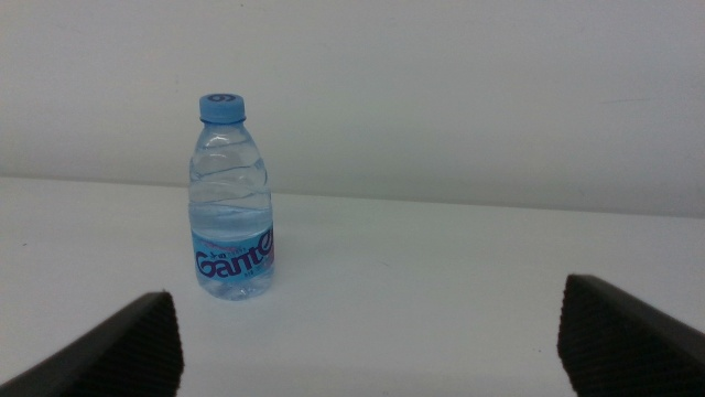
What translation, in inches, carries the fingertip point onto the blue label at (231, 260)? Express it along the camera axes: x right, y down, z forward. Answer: (-3.9, 0.7, 11.3)
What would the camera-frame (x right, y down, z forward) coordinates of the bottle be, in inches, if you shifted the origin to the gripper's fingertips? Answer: (-3.9, -1.6, 10.6)
